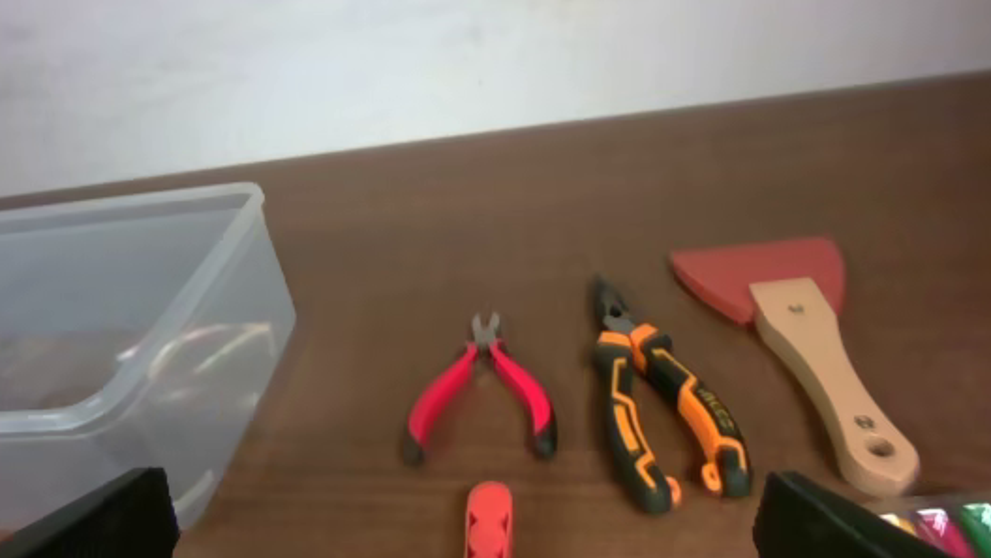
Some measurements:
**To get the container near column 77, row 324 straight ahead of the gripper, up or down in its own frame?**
Down

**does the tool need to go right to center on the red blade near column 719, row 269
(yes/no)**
Yes

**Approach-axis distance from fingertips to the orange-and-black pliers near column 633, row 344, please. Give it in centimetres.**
20 centimetres

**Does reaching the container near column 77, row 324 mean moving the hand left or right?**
Left

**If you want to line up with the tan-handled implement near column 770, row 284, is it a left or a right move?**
Right

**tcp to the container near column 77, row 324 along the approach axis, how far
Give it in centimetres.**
32 centimetres

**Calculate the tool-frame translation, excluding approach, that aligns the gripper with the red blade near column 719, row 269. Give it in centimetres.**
Right 16 centimetres; down 8 centimetres

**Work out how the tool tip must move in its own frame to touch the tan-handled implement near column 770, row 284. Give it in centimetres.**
Right 17 centimetres; down 7 centimetres; forward 23 centimetres

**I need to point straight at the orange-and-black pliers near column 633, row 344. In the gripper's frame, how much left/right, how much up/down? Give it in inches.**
Right 4 inches; down 4 inches

